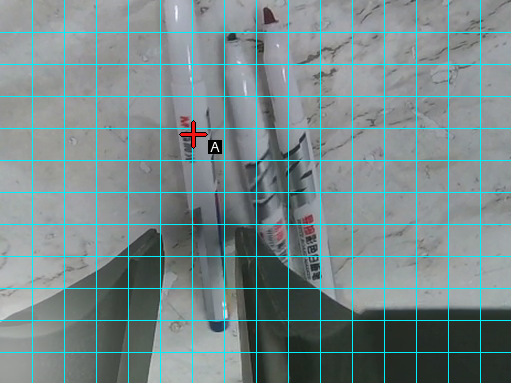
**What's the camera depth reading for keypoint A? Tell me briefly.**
13.0 centimetres from the camera.

